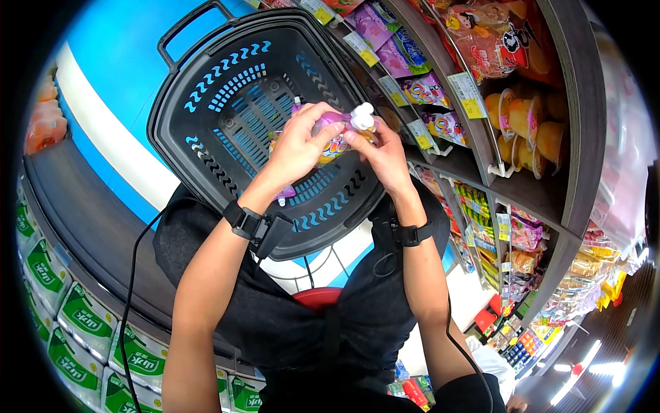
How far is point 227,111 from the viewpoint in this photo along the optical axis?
579mm

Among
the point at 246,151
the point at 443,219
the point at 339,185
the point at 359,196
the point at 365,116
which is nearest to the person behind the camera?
the point at 365,116

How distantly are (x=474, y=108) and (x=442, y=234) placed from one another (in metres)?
0.244

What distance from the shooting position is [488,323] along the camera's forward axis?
2.185 meters

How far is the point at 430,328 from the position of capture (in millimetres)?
287

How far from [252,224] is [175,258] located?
137mm

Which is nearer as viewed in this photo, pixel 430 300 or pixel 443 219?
pixel 430 300

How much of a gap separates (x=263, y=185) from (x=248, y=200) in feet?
0.085

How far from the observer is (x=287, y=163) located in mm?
254

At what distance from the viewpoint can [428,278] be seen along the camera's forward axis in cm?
31.3

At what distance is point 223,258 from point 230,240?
2.5 centimetres

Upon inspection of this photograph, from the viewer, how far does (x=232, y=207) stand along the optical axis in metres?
0.242

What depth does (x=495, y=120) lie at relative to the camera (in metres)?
0.259

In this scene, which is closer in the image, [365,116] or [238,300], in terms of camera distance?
[365,116]

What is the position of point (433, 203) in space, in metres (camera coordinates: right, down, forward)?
(0.207, -0.008, 0.390)

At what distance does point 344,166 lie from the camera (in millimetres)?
611

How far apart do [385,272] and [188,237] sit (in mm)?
374

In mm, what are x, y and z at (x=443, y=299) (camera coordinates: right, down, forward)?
(200, 164, 311)

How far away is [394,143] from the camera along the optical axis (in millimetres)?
298

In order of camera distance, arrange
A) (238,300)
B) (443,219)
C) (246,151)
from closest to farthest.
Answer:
(238,300), (443,219), (246,151)

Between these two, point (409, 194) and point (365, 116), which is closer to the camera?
point (365, 116)

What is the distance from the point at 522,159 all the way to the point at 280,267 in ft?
3.220

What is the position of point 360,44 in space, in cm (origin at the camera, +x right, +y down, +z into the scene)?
(5.5, -32.3, 32.8)
